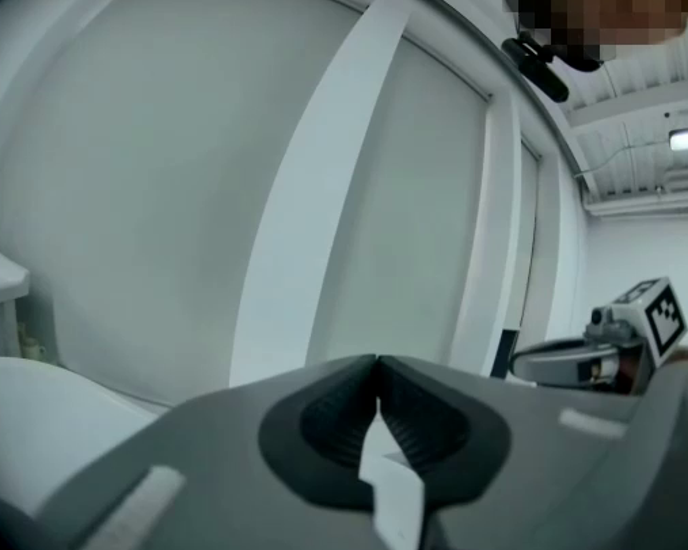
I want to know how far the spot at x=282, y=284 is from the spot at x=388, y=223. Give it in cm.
50.7 centimeters

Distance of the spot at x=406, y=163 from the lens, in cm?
82.4 centimeters

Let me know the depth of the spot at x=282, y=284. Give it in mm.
556 millimeters

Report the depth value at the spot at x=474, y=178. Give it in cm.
97.6 centimeters

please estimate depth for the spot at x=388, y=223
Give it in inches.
32.5 inches

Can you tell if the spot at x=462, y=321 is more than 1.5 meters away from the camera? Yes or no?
no

